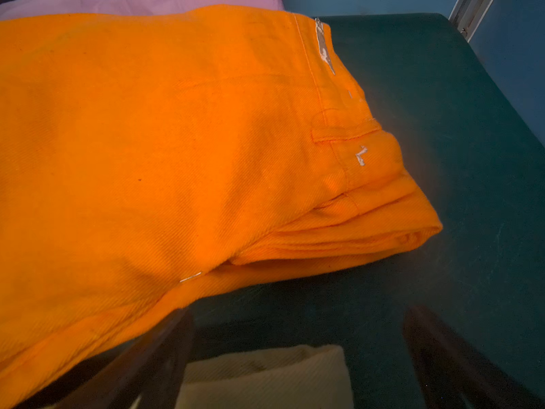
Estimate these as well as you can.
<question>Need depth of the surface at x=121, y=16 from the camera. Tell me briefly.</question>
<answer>Approximately 173 millimetres.</answer>
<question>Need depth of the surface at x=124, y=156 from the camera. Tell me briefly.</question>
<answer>Approximately 136 millimetres.</answer>
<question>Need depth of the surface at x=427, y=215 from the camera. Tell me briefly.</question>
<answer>Approximately 142 millimetres.</answer>
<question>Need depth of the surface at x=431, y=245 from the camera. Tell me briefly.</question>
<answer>Approximately 162 millimetres.</answer>
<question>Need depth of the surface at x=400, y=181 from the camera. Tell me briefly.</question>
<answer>Approximately 149 millimetres.</answer>
